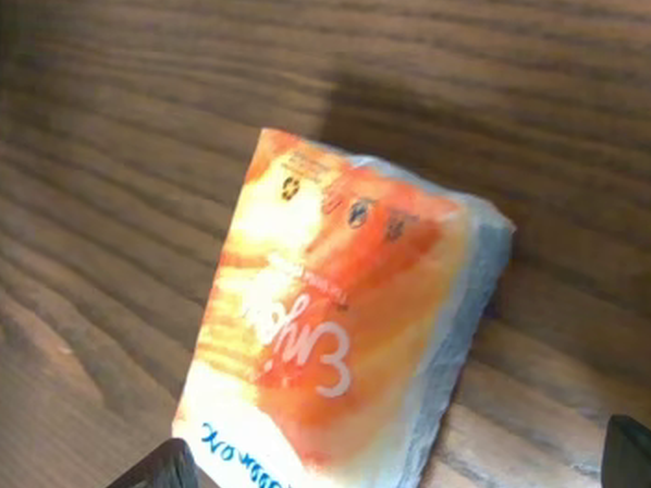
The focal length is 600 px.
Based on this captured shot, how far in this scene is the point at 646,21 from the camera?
107 millimetres

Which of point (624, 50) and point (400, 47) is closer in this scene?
point (624, 50)

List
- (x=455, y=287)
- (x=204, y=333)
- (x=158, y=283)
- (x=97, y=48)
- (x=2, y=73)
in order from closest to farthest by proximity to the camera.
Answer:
1. (x=455, y=287)
2. (x=204, y=333)
3. (x=158, y=283)
4. (x=97, y=48)
5. (x=2, y=73)

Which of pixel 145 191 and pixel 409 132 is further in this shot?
pixel 145 191

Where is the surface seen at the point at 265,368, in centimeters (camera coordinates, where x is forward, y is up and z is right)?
(11.3, -2.3, -1.1)

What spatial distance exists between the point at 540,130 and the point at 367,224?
0.140ft

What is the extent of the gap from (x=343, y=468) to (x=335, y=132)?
0.259 feet

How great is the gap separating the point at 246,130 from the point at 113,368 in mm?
86

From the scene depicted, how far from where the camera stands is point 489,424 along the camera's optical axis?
11.9 centimetres

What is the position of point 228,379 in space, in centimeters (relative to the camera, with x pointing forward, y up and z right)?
(12.0, -2.7, -1.9)

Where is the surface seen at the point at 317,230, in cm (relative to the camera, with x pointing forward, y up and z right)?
(11.0, 0.2, -0.1)

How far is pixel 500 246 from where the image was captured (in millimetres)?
106

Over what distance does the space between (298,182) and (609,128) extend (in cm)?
6.0

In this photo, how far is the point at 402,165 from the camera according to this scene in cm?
13.5

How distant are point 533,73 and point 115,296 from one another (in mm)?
139

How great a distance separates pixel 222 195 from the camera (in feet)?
0.550

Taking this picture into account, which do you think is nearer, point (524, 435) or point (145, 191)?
point (524, 435)

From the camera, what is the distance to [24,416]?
8.56 inches

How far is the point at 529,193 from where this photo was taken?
0.117 metres

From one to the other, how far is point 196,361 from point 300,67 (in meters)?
0.077

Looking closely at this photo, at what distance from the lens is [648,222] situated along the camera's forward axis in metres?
0.104

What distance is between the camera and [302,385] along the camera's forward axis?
10.7 centimetres

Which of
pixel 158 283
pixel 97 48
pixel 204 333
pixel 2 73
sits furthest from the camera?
pixel 2 73
